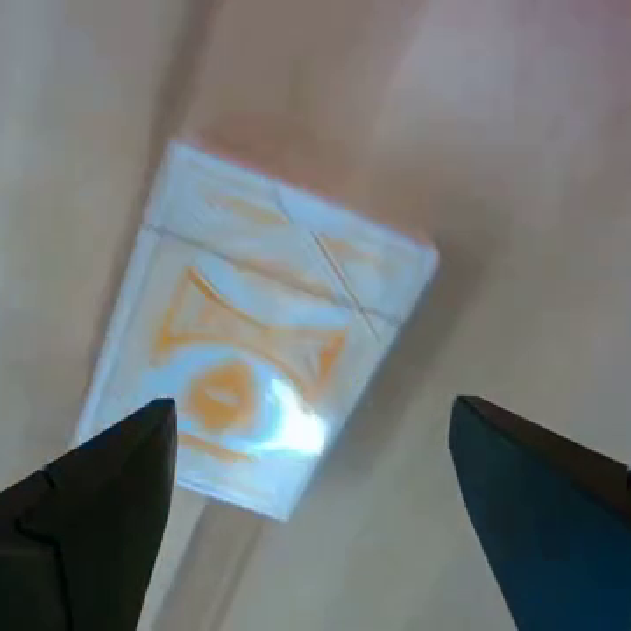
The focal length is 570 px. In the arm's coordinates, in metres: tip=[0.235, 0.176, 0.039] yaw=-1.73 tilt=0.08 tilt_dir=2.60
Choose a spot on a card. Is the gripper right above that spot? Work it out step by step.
Card: at (260, 332)
Going straight down, the gripper lands at: (311, 336)
Gap right in the picture ≈ -0.013 m
Gap up in the picture ≈ 0.001 m
Picture right, in the arm's axes = (cos(yaw), sin(yaw)) = (cos(-1.73), sin(-1.73)) = (-0.159, -0.987)
Picture up, in the arm's axes = (-sin(yaw), cos(yaw)) = (0.987, -0.159)
Move = gap right * picture right + gap up * picture up = -0.013 * (-0.159, -0.987) + 0.001 * (0.987, -0.159) = (0.003, 0.013) m
Target = tip + move = (0.235, 0.176) + (0.003, 0.013) = (0.238, 0.189) m
Length of the move = sqrt(0.003^2 + 0.013^2) = 0.013 m
Lined up (within 0.02 m)? 0.013 < 0.02, so yes
